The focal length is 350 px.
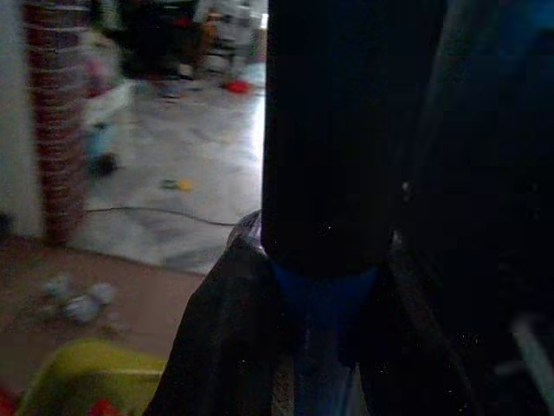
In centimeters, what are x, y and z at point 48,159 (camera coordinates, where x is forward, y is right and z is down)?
(95.1, -61.9, -12.2)

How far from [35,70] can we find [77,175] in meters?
0.341

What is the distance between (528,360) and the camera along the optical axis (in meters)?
0.709

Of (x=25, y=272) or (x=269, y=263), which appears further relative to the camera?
(x=25, y=272)

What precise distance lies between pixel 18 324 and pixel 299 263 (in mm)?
1074

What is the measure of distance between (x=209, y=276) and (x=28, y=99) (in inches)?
41.70

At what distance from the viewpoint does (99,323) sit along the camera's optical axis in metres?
0.927

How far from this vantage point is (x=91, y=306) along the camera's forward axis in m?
0.932

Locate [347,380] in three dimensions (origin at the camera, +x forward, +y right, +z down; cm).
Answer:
(7.8, 1.6, 3.9)

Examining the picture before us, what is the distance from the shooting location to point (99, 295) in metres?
0.972

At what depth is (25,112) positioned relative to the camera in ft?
2.954

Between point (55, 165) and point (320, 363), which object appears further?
point (55, 165)

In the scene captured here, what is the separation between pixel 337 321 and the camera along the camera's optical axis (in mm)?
68

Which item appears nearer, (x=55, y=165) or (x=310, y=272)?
(x=310, y=272)

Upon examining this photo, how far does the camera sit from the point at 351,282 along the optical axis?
6.4 centimetres

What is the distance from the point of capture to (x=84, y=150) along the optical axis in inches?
43.90

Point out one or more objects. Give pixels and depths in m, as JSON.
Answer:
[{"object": "blue handle", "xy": [325, 303], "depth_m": 0.065}]

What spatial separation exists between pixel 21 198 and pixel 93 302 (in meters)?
0.388
